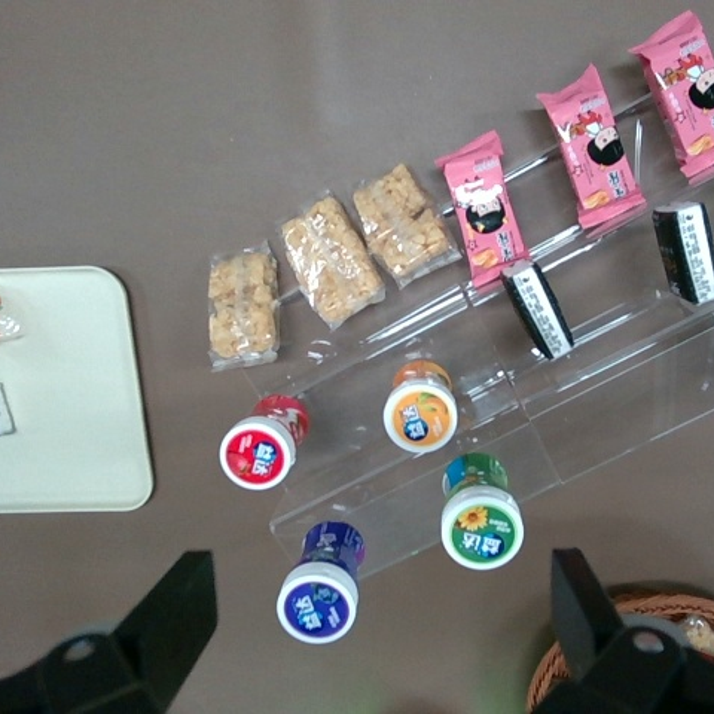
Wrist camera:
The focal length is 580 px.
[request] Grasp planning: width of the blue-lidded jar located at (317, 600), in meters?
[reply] ~0.051 m.
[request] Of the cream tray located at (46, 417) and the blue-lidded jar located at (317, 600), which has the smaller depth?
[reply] The blue-lidded jar.
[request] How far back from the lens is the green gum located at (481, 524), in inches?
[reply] ~14.8 in.
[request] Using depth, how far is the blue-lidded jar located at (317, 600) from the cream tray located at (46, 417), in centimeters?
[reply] ~41.0 cm.
